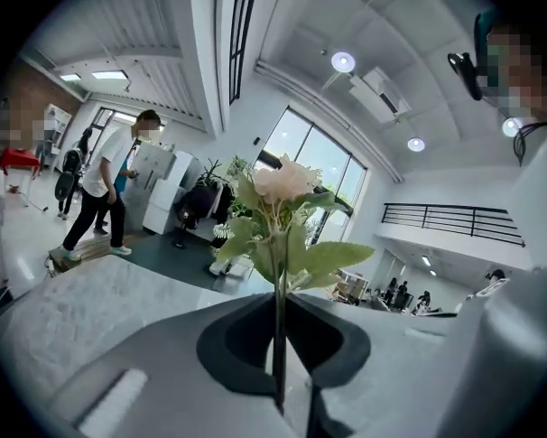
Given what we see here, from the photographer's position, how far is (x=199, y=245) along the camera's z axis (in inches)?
106.49

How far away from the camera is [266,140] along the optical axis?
3.12 m

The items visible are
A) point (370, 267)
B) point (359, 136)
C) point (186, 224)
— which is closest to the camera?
point (186, 224)

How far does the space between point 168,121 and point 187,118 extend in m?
0.54

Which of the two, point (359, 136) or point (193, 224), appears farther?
point (359, 136)

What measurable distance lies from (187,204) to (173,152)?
1.33 m

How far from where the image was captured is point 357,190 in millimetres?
4193

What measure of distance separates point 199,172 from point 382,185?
578.2 cm

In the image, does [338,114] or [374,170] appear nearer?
[338,114]

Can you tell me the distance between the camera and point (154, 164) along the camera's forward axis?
212.7cm

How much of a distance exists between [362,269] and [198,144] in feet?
20.47

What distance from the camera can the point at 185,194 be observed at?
8.302 feet

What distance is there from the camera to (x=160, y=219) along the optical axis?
2158 millimetres

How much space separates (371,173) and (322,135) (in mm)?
2119

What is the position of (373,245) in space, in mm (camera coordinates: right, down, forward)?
(3649, 927, 4260)

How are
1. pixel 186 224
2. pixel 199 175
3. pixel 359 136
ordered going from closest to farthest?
pixel 186 224 → pixel 199 175 → pixel 359 136

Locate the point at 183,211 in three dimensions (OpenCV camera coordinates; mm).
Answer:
(-1524, -136, 2091)

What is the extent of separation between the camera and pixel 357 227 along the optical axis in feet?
13.03

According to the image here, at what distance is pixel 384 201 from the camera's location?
13.906ft

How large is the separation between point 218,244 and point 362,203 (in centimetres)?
432.6

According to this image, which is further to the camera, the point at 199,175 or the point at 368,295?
the point at 368,295

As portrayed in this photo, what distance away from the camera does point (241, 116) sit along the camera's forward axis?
9.478 ft

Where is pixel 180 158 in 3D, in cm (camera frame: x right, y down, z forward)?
(-183.9, -122.2, 232.5)
